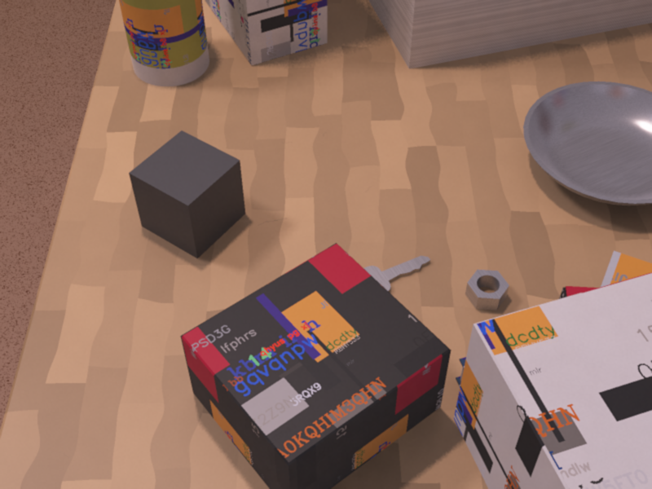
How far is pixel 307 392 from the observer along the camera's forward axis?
37.0cm

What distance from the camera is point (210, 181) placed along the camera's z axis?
1.528 ft

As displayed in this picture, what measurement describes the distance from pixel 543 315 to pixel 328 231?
0.698 feet

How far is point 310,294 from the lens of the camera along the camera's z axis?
40.5cm

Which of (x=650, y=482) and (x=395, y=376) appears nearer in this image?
(x=650, y=482)

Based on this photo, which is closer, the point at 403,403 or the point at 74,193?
the point at 403,403

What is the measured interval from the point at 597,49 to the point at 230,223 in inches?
11.88

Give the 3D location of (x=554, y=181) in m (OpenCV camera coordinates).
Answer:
(0.139, -0.038, 0.526)

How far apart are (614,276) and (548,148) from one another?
141 millimetres

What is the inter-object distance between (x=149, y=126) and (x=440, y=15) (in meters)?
0.206

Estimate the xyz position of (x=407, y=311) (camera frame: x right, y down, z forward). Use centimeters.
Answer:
(3.8, 3.1, 39.8)

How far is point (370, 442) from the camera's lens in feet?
1.280

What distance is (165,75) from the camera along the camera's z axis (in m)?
0.581

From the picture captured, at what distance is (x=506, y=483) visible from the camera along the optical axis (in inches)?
12.16

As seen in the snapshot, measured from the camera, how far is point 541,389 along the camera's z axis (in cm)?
28.3

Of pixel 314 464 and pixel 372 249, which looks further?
pixel 372 249

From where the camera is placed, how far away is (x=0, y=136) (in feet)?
5.346
